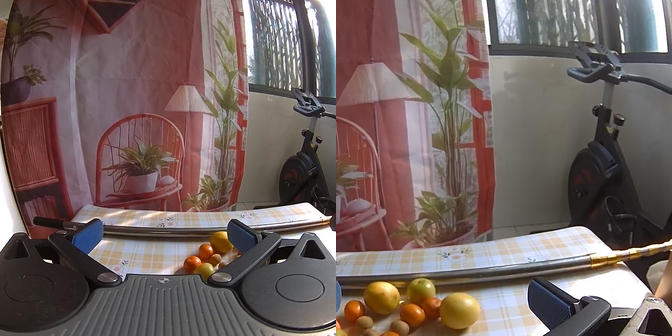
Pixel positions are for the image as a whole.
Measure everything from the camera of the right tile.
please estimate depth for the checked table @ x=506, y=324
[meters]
around 0.397 meters
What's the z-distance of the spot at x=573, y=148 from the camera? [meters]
around 1.634 meters
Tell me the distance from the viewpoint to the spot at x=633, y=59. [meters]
around 1.448 meters
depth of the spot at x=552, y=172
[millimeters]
around 1642 millimeters
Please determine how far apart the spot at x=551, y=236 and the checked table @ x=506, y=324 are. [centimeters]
around 30.1 centimeters
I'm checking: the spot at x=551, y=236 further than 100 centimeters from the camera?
nope
